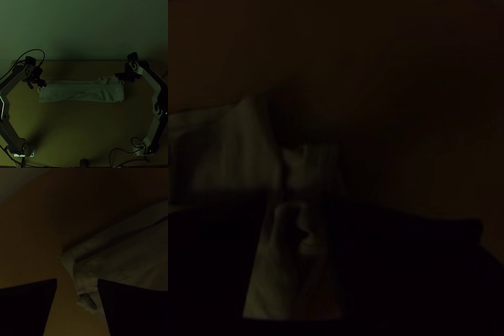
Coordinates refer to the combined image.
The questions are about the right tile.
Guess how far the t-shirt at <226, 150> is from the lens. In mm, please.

122 mm

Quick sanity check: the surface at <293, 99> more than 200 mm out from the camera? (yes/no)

no

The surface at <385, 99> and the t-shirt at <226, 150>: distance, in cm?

12.4 cm

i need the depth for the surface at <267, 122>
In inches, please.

5.1 in

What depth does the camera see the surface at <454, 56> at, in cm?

16.5 cm

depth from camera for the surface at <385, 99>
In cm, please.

16.2 cm

